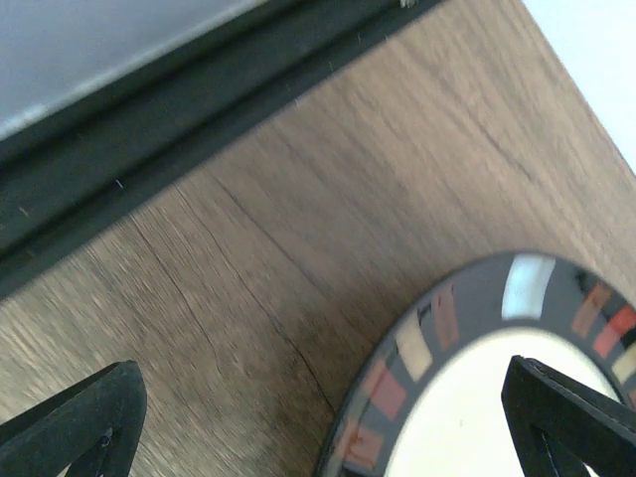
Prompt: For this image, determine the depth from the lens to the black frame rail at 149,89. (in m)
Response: ~0.154 metres

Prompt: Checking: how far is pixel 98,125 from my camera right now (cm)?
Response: ~14.5 centimetres

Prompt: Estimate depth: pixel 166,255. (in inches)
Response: ~5.7 inches

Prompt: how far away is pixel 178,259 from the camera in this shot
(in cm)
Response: ~14.5 centimetres

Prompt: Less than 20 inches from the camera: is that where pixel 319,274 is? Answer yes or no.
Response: Yes

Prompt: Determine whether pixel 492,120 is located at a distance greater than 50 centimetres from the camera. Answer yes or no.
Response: No

